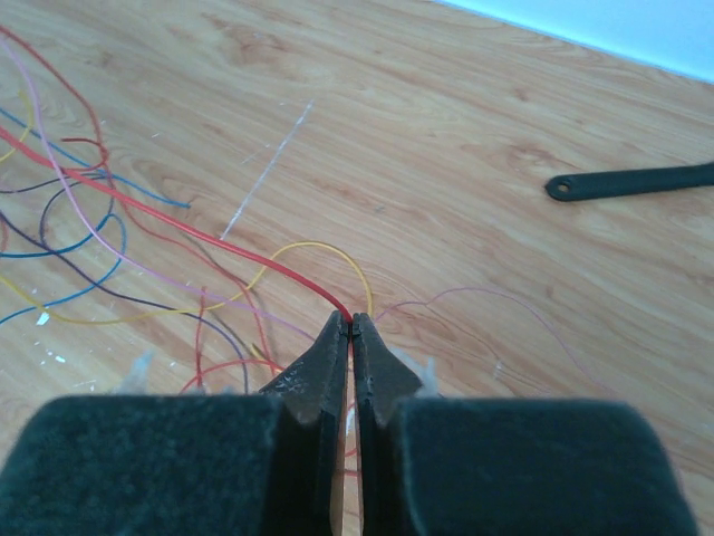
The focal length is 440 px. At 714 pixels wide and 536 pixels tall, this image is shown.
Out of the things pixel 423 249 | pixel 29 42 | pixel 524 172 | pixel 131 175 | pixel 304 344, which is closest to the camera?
pixel 304 344

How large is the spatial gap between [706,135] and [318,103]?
33.6 centimetres

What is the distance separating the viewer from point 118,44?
1.602ft

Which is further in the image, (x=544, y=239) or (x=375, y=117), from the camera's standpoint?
(x=375, y=117)

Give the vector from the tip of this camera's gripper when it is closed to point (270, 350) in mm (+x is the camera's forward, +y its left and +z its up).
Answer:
(160, 53, -41)

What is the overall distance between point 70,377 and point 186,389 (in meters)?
0.091

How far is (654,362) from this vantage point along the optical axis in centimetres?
28.1

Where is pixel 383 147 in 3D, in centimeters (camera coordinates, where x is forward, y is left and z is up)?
(38.4, -2.6, 10.4)

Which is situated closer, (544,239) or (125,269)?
(544,239)

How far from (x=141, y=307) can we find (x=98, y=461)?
338 millimetres

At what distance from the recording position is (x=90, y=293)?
344mm

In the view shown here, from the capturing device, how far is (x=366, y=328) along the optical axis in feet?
0.418

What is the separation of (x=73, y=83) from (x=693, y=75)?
2.065 ft

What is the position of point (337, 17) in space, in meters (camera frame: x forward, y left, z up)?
(0.474, 0.018, 0.272)

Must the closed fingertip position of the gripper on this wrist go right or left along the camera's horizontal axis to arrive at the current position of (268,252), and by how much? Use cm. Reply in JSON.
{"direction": "left", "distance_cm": 6.2}

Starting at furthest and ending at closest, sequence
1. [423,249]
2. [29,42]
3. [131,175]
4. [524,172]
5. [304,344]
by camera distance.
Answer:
[29,42] > [131,175] > [524,172] > [423,249] > [304,344]

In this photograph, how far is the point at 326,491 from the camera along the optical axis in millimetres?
56

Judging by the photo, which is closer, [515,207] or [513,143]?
[515,207]

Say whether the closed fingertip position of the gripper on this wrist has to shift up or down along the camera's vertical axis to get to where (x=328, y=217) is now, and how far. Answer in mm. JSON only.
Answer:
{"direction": "up", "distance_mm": 59}

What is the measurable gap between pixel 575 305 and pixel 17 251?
0.452 metres

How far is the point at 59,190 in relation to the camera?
39.7 cm

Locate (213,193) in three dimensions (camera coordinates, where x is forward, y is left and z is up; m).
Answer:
(0.378, 0.122, 0.062)

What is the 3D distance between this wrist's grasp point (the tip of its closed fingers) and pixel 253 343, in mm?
180

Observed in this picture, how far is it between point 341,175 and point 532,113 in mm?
181

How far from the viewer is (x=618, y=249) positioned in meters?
0.319

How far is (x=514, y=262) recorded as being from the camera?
0.322 meters

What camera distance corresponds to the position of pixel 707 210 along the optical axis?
0.327m
